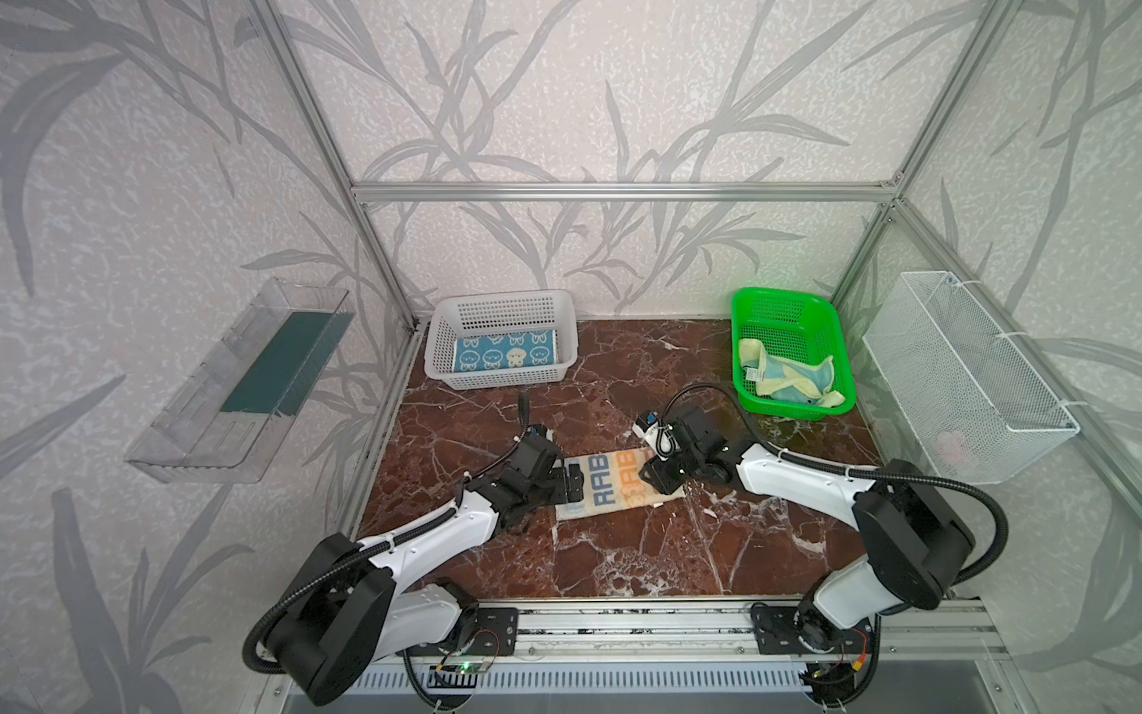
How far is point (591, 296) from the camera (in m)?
1.223
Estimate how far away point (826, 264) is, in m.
1.150
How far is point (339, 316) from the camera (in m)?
0.751
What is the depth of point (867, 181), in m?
0.971
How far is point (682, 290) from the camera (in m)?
1.223
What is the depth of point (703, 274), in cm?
117.2
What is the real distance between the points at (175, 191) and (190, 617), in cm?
58.6
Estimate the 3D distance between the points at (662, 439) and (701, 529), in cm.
22.3
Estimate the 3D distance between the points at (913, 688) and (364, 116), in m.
1.407
